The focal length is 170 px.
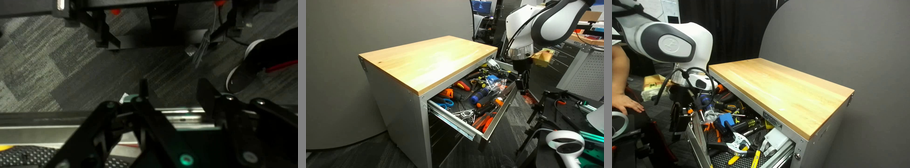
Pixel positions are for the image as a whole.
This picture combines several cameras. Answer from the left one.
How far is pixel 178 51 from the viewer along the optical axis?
1014mm

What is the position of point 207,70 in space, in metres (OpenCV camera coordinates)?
(0.332, -0.081, 0.994)

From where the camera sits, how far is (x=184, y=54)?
1009 mm

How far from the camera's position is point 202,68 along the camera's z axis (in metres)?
1.00

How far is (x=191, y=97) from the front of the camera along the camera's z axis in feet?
3.29

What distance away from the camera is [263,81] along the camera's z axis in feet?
3.16

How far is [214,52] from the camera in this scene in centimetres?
98.9

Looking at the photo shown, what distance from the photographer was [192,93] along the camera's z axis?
1002 mm

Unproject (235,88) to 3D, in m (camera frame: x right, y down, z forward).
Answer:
(0.469, 0.019, 0.944)

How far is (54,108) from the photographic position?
1.10 metres

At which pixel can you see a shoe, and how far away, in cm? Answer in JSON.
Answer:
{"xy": [244, 77], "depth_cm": 93.1}
